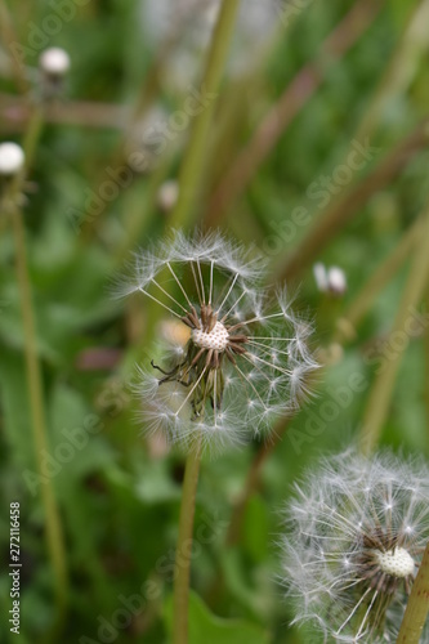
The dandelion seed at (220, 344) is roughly 43 mm across.
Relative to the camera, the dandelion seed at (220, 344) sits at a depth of 280 mm.
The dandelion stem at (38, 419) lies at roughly 376 mm from the camera.
